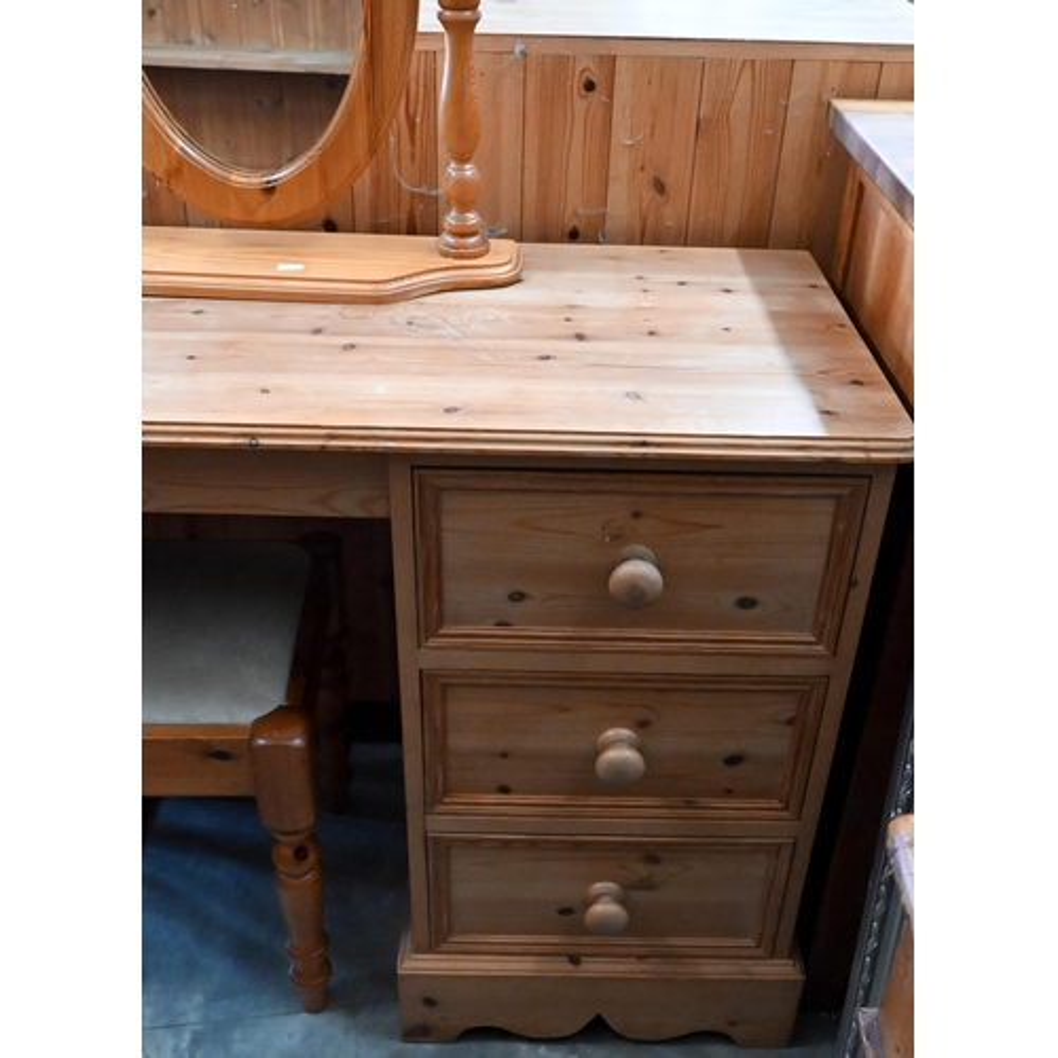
### Work out how far the dressing table top near <542, 367> is from the camera's viewpoint.
Options: 1.6 m | 0.8 m
1.6 m

### What depth would a depth sensor at the camera report for the top drawer near <635, 559>?
Options: 3.2 m | 1.6 m
1.6 m

### What's the camera depth reading for the stool seat cushion near <219, 627>?
Options: 1.8 m | 2.7 m
1.8 m

### Find the distance between the wooden stool near <244, 705> and the camera.
Options: 1.0 m | 1.7 m
1.7 m

### How far is the stool seat cushion near <219, 627> away from the wooden stool near <244, 705>? Roughly is fine.
0.1 m

### From the camera, how far is pixel <278, 637>?
Options: 0.9 m | 1.8 m
1.8 m

### what is distance between pixel <168, 87> and the top drawer near <635, 559>
Options: 1.4 m | 5.7 m | 0.7 m | 2.8 m
0.7 m

### If I'm looking through this camera, how far away is the pine dressing table near <580, 602>?
Options: 0.8 m | 1.6 m
1.6 m

